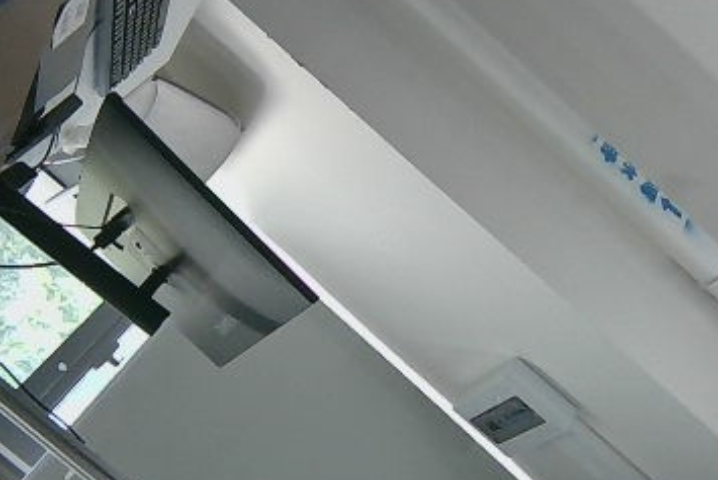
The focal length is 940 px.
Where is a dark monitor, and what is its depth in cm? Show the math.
Location: (166, 231)
Edge pixels: (85, 154), (266, 335)
Size in pixels = sqrt((266 - 85)**2 + (335 - 154)**2) = 256 px
Physical size ~ 31.1 cm
Distance = focal length * physical size / size in pixels = 940 * 31.1 / 256 = 114.2 cm
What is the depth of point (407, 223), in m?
2.546
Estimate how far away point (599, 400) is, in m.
2.620
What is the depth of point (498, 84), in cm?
251.7
